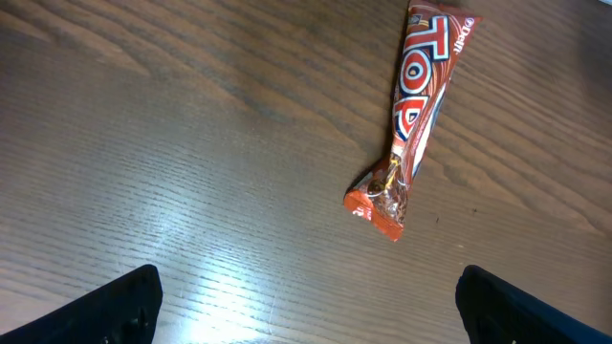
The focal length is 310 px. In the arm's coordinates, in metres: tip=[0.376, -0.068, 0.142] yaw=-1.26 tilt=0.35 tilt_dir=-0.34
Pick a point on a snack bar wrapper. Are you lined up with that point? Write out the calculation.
Snack bar wrapper: at (441, 27)
Spot straight below the gripper: (265, 182)
Error right in the picture ≈ 0.119 m
Error up in the picture ≈ 0.112 m
Picture right, in the arm's axes = (cos(yaw), sin(yaw)) = (cos(-1.26), sin(-1.26)) = (0.306, -0.952)
Picture up, in the arm's axes = (-sin(yaw), cos(yaw)) = (0.952, 0.306)
Move = error right × picture right + error up × picture up = 0.119 × (0.306, -0.952) + 0.112 × (0.952, 0.306) = (0.143, -0.079) m
Target = tip + move = (0.376, -0.068) + (0.143, -0.079) = (0.519, -0.147) m
Distance to move = √(0.143² + (-0.079)²) = 0.163 m
Lined up (within 0.02 m)? 0.163 ≥ 0.02, so no
